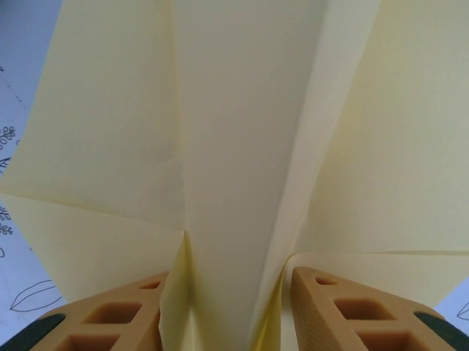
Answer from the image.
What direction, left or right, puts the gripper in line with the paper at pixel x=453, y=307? right
